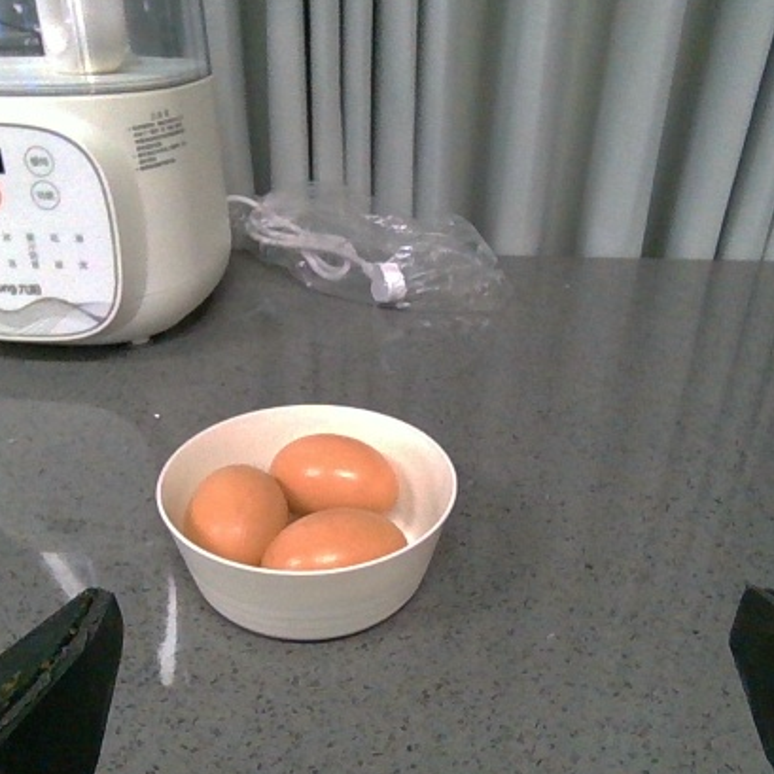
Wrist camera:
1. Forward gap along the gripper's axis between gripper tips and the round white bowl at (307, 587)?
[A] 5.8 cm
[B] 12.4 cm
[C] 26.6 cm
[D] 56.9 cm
B
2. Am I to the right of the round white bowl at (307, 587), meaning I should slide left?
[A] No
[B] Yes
B
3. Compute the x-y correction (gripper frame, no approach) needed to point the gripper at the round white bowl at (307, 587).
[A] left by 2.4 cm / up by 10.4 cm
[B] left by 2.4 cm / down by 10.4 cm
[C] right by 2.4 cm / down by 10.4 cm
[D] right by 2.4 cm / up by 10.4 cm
B
